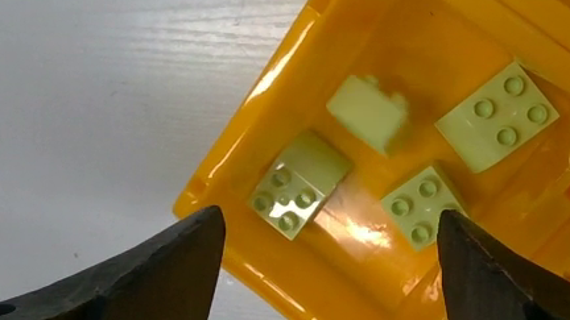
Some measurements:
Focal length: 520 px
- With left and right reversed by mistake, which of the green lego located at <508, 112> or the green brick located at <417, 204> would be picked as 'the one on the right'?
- The green brick
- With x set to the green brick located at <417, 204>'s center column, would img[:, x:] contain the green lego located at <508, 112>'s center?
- Yes
